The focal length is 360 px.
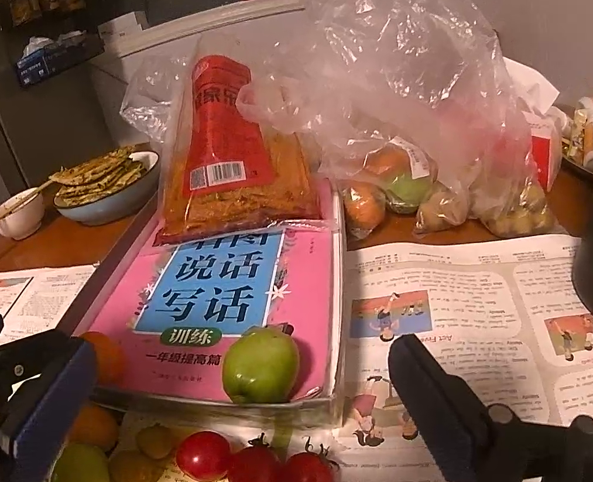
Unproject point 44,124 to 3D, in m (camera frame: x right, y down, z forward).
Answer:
(-0.817, -0.389, 0.924)

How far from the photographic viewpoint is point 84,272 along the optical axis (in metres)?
0.377

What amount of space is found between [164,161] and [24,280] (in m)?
0.257

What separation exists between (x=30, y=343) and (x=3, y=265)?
1.472 ft

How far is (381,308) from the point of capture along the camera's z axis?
10.73 inches

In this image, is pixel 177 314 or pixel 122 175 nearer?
pixel 177 314

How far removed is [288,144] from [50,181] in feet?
1.411

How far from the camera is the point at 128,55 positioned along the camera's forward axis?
1.179 meters

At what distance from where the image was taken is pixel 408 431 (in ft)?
0.610

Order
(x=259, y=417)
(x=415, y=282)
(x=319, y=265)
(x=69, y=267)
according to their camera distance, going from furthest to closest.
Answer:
(x=69, y=267) > (x=319, y=265) > (x=415, y=282) > (x=259, y=417)

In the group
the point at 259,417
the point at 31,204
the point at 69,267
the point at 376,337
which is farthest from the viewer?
the point at 31,204

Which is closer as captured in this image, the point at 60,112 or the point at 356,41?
the point at 356,41

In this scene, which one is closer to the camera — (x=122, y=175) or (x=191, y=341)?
(x=191, y=341)

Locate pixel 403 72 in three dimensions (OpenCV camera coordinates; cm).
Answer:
(9.2, -13.7, 26.5)

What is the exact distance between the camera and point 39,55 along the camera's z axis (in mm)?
747

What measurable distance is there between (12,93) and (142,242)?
0.888 meters

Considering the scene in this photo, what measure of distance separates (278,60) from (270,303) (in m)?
0.260

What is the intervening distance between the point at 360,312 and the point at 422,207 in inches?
5.21

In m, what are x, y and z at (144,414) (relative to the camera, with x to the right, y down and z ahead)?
(-0.103, 0.124, 0.215)

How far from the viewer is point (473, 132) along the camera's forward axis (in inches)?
10.18

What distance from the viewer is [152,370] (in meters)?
0.239

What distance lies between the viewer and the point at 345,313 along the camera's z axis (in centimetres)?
27.5

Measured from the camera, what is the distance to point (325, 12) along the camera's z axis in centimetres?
28.6
